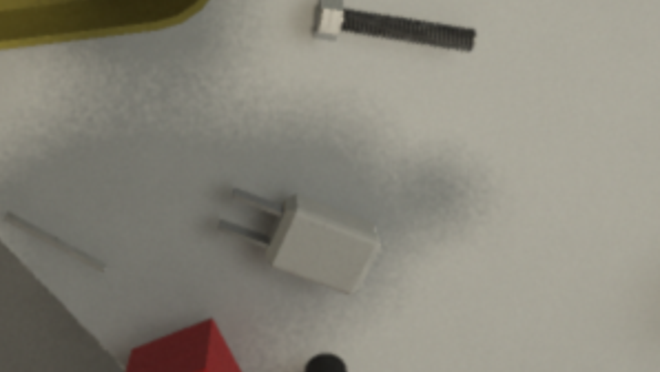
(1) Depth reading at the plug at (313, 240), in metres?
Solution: I'd say 0.268 meters.
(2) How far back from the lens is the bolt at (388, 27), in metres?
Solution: 0.248 meters or so.
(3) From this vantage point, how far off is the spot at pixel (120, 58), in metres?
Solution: Around 0.255 meters.
